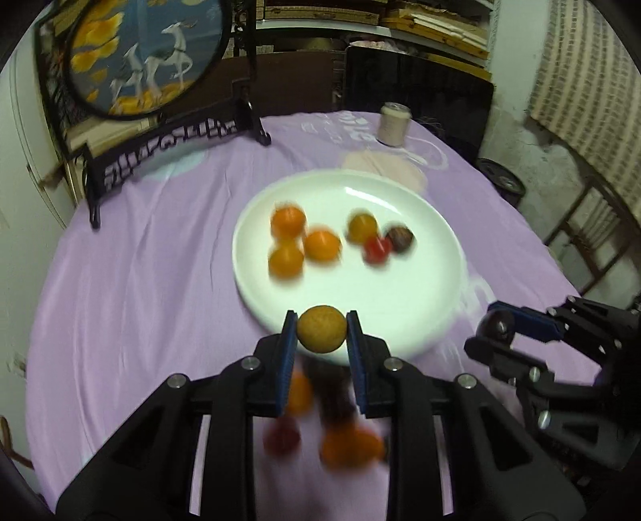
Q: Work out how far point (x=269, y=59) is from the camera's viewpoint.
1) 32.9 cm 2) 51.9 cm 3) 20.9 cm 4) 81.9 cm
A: 4)
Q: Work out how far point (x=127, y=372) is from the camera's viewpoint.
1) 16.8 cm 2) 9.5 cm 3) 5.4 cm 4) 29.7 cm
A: 1)
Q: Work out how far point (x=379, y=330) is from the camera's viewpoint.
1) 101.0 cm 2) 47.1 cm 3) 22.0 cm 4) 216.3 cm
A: 3)
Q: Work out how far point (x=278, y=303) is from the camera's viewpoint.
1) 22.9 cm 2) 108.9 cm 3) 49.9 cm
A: 1)
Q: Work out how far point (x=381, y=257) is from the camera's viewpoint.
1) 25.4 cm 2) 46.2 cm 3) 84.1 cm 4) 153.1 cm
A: 1)
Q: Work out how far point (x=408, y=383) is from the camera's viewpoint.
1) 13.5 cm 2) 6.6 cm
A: 2)
